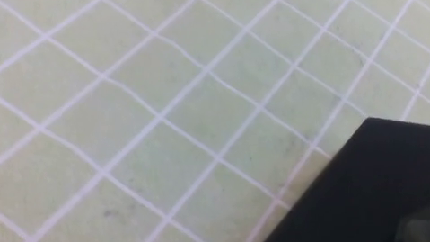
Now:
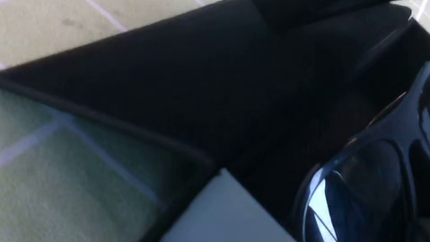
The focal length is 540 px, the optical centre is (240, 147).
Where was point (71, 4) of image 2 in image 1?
[110, 196]
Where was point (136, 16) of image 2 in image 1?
[156, 187]
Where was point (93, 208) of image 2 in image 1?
out of view
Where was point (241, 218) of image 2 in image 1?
out of view
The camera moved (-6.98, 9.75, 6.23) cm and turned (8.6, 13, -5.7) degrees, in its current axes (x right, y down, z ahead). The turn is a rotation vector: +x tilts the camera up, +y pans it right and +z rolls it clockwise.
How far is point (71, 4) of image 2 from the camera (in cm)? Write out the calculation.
Match in image 1: (110, 196)
Lens distortion: small
Corrected for the turn = (110, 196) rotated by (-8.6, -13, 5.7) degrees = (-44, 266)
Shift in y = 266 - 4 = 262 px
Pixels from centre = 266 - 147 = 119 px
Depth = (focal length * move down - pixels from centre * move ahead) / shift = (540 * 9.75 - 119 * 6.23) / 262 = (5265 - 741.37) / 262 = 4523.63 / 262 = 17.3 cm
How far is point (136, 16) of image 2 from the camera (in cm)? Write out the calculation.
Match in image 1: (156, 187)
Lens distortion: small
Corrected for the turn = (156, 187) rotated by (-8.6, -13, 5.7) degrees = (12, 260)
Shift in y = 260 - 16 = 244 px
Pixels from centre = 260 - 147 = 113 px
Depth = (focal length * move down - pixels from centre * move ahead) / shift = (540 * 9.75 - 113 * 6.23) / 244 = (5265 - 703.99) / 244 = 4561.01 / 244 = 18.7 cm
